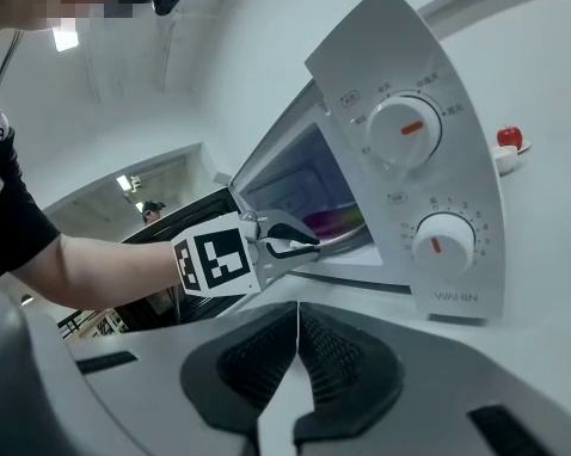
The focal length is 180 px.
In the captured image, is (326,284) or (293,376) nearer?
(293,376)

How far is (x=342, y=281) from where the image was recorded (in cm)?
29.4

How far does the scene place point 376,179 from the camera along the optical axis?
116 mm

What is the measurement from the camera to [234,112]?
1.83 metres

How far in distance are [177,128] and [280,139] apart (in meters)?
2.80

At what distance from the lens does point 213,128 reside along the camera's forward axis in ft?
7.65

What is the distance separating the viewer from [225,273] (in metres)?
0.18

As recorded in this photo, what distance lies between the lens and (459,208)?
79 mm

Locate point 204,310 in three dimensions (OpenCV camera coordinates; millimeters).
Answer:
(-185, 189, 380)

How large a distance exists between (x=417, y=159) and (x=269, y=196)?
41.1 cm

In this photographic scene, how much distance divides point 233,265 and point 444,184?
0.19 m

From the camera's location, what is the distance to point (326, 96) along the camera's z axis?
0.11 metres

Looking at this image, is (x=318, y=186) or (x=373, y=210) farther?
(x=318, y=186)

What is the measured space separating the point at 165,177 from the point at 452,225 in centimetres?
552.1

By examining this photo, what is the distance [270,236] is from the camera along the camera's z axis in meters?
0.26

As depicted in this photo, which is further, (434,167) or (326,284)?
(326,284)

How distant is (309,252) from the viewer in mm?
280

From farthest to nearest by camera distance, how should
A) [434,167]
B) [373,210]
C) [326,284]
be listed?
[326,284], [373,210], [434,167]

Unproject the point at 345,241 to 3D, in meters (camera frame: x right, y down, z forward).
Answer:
(0.100, 0.024, 0.290)

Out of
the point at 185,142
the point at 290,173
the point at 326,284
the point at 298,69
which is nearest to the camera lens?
the point at 326,284

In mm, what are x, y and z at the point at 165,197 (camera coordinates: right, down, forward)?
(-3251, -785, 4416)

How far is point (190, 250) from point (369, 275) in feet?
0.69

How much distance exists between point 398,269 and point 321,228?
7.40 inches
